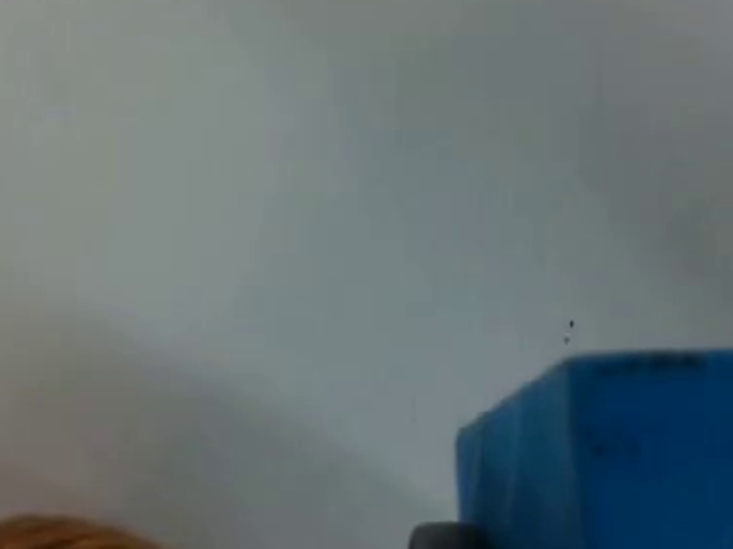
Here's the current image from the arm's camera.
**Question:** What depth does the camera see the blue cube near (x=696, y=538) at? (in mm)
**Answer:** In camera coordinates, the blue cube near (x=696, y=538) has a depth of 84 mm.

**Question:** depth check: the spot at pixel (x=557, y=149) vs the spot at pixel (x=712, y=404), which is farther
**Answer:** For the spot at pixel (x=557, y=149) versus the spot at pixel (x=712, y=404), the deeper object is the spot at pixel (x=557, y=149).

**Question:** Please compute the straight-line distance between the spot at pixel (x=557, y=149) and the blue cube near (x=696, y=538). (in mm)
**Answer:** Between the spot at pixel (x=557, y=149) and the blue cube near (x=696, y=538), the distance is 260 mm.

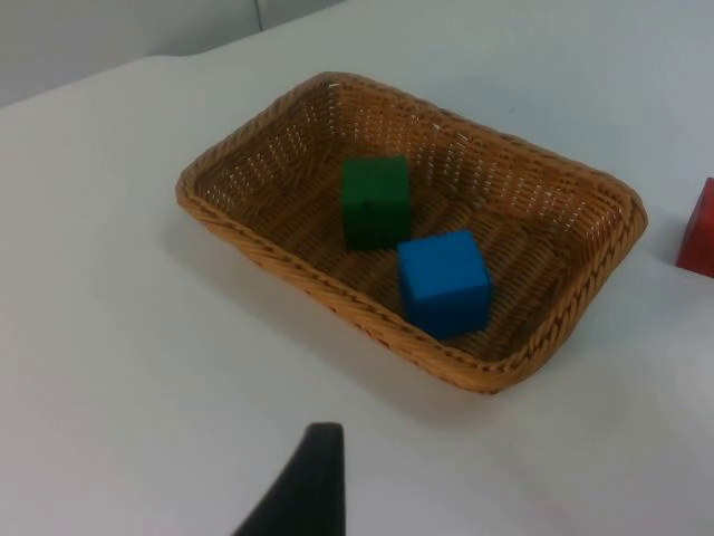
**Question:** What depth does the camera see the blue cube near (x=445, y=283) at? (in mm)
**Answer:** In camera coordinates, the blue cube near (x=445, y=283) has a depth of 429 mm.

**Question:** Please compute the straight-line distance between the blue cube near (x=445, y=283) and the basket near (x=258, y=251). (in mm)
**Answer:** Between the blue cube near (x=445, y=283) and the basket near (x=258, y=251), the distance is 126 mm.

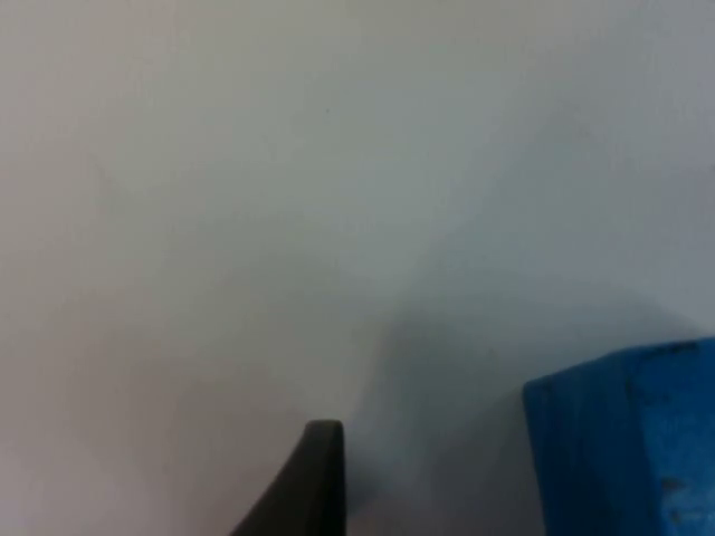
**Question:** What depth does the camera see the spot at pixel (x=592, y=134) at? (in mm)
**Answer:** In camera coordinates, the spot at pixel (x=592, y=134) has a depth of 141 mm.

**Question:** Please compute the straight-line distance between the spot at pixel (x=343, y=141) and the blue cube near (x=626, y=447). (in mm)
**Answer:** Between the spot at pixel (x=343, y=141) and the blue cube near (x=626, y=447), the distance is 85 mm.

